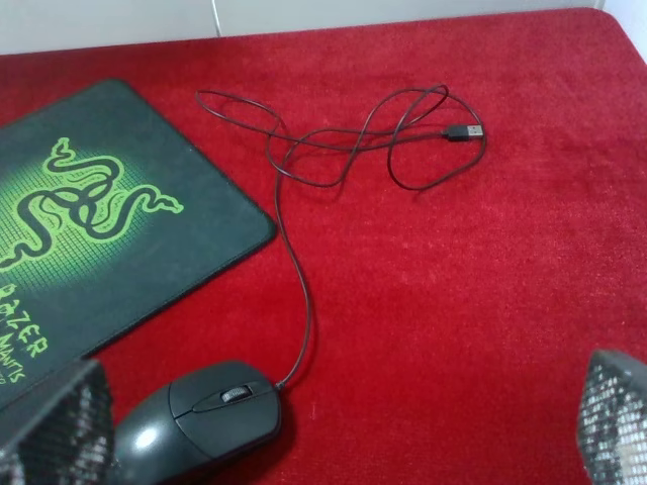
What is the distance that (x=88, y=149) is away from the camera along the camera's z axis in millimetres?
540

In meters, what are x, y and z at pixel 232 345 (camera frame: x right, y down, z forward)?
(-0.060, 0.066, 0.410)

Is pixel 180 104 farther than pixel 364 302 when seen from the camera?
Yes

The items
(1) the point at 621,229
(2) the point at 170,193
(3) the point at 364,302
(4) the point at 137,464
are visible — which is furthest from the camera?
(2) the point at 170,193

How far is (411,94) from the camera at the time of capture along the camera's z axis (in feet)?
1.869

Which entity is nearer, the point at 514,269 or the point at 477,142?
the point at 514,269

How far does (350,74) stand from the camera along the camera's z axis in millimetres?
594

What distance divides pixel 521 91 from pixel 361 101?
5.75 inches

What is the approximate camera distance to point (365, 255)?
0.452m

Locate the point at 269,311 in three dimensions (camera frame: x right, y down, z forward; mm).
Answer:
(-36, 46, 425)

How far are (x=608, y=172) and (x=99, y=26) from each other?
0.502 meters

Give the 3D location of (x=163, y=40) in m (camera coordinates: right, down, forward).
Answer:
(-0.165, -0.215, 0.641)

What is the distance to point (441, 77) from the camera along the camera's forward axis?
0.583 metres

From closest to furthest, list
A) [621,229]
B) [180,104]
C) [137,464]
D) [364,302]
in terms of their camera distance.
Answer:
[137,464], [364,302], [621,229], [180,104]

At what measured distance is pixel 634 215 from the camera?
1.524 ft

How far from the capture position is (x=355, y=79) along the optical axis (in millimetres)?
588

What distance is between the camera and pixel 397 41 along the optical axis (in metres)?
0.623

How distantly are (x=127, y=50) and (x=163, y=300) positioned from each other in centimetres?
32.6

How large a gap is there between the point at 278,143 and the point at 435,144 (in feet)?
0.447

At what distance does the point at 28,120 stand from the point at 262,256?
0.281 metres

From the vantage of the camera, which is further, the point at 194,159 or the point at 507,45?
the point at 507,45

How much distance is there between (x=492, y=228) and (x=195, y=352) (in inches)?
9.28

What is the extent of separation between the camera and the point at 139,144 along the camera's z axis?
1.767 feet
